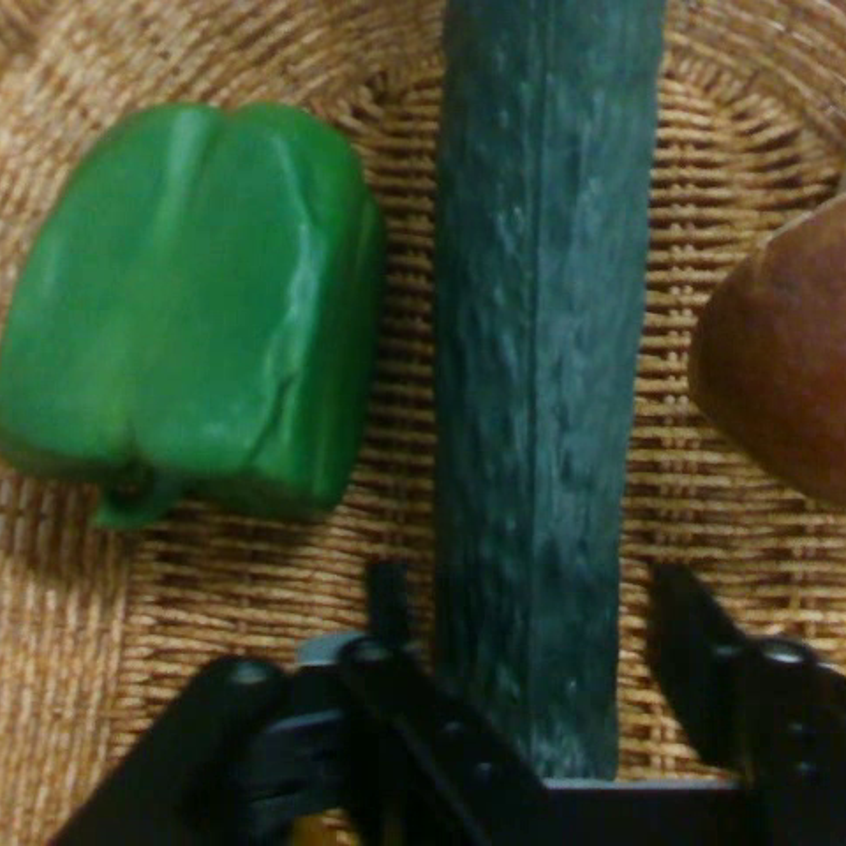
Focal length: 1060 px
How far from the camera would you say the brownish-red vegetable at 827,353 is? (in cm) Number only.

17.9

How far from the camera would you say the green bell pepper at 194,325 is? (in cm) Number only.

20.5

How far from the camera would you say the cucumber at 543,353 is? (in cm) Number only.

18.1

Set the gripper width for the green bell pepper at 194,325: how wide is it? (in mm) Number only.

75

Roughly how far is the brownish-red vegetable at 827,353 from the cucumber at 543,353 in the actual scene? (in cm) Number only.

4.7

